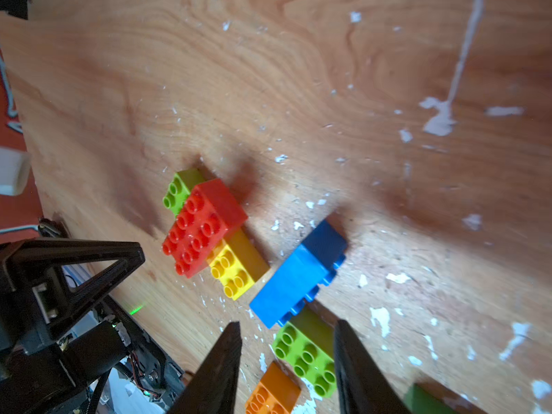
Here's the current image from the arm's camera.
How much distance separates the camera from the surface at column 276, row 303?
about 13.6 centimeters
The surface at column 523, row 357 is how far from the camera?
about 10.2 centimeters
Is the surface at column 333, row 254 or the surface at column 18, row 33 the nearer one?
the surface at column 333, row 254
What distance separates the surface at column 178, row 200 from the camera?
about 18.3 centimeters
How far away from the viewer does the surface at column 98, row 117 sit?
about 25.9 centimeters
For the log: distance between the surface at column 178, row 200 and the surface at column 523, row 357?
about 21.7 centimeters
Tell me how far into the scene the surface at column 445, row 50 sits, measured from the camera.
about 8.8 centimeters
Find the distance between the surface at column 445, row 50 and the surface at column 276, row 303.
about 13.9 centimeters
